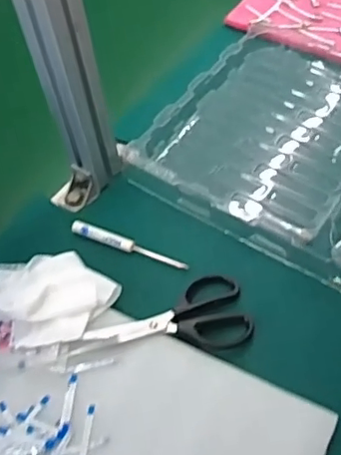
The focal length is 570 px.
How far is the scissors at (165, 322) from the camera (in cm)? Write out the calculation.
Opposite edges: (80, 338), (254, 331)
Actual size across the view ~ 16.2 cm
Apparent size = sqrt((254 - 80)**2 + (338 - 331)**2) = 174 px
Depth = focal length * actual size / apparent size = 570 * 16.2 / 174 = 53.1 cm
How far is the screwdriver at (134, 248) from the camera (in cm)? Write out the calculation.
Opposite edges: (71, 225), (188, 267)
Actual size across the view ~ 12.7 cm
Apparent size = sqrt((188 - 71)**2 + (267 - 225)**2) = 124 px
Depth = focal length * actual size / apparent size = 570 * 12.7 / 124 = 58.4 cm
